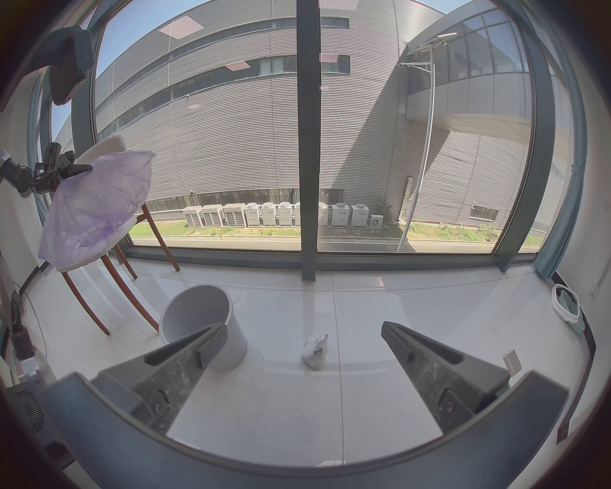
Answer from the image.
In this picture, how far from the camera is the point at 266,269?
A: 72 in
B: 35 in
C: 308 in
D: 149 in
B

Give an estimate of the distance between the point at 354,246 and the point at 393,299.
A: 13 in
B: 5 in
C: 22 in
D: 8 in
A

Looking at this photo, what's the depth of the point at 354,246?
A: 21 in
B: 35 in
B

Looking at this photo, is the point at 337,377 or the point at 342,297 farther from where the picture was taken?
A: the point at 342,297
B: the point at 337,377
A

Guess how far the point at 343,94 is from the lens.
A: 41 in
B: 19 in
B

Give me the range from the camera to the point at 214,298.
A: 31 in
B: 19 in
B

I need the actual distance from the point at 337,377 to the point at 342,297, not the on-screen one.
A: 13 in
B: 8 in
A

